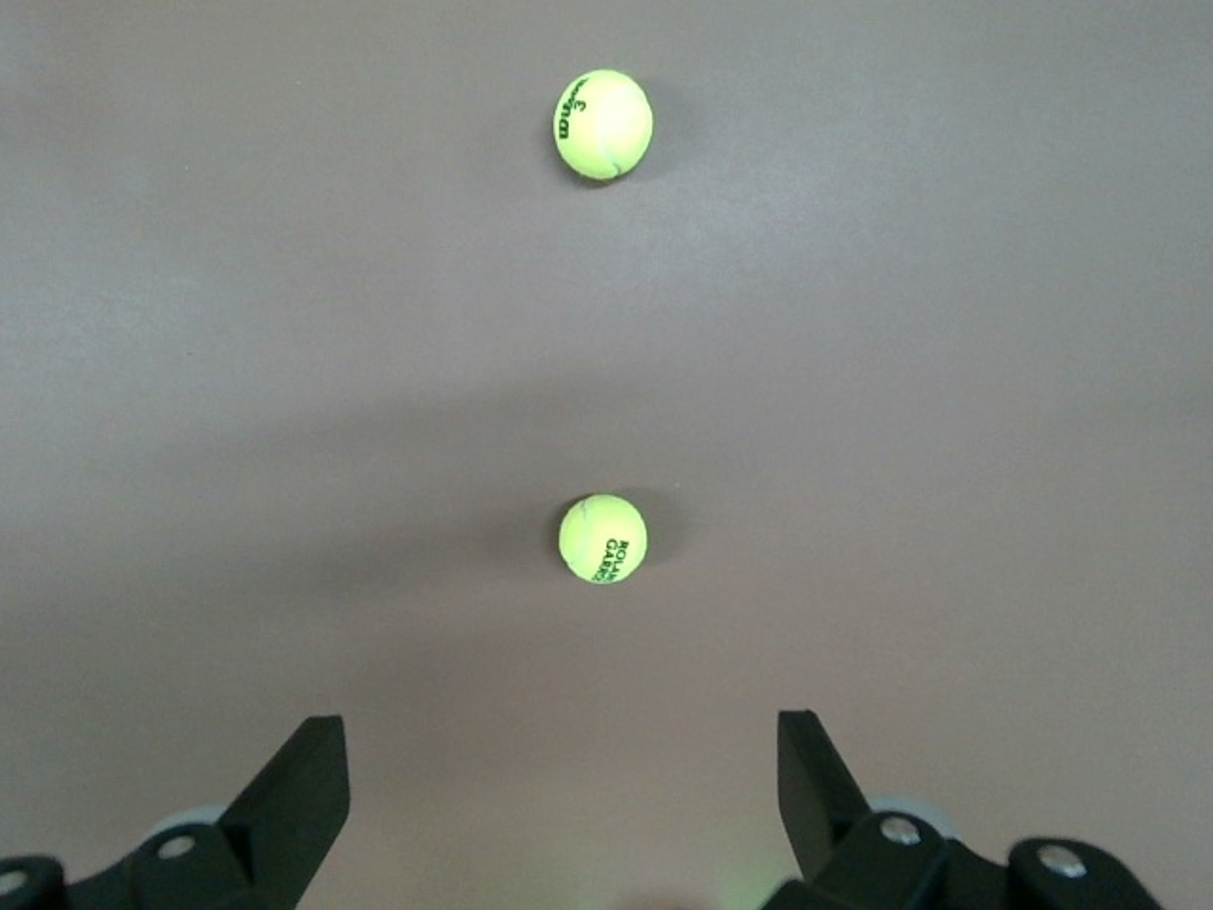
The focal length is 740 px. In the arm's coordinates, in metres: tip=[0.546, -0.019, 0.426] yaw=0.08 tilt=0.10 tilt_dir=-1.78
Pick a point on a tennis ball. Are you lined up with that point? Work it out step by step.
Tennis ball: at (603, 114)
Where the gripper would land: (606, 419)
Error right in the image ≈ 0.001 m
Error up in the image ≈ 0.213 m
Image right, in the arm's axes = (cos(yaw), sin(yaw)) = (cos(0.08), sin(0.08)) = (0.997, 0.080)
Image up, in the arm's axes = (-sin(yaw), cos(yaw)) = (-0.080, 0.997)
Move = error right × image right + error up × image up = 0.001 × (0.997, 0.080) + 0.213 × (-0.080, 0.997) = (-0.016, 0.212) m
Target = tip + move = (0.546, -0.019) + (-0.016, 0.212) = (0.530, 0.193) m
Distance to move = √((-0.016)² + 0.212²) = 0.213 m
Lined up (within 0.02 m)? 0.213 ≥ 0.02, so no
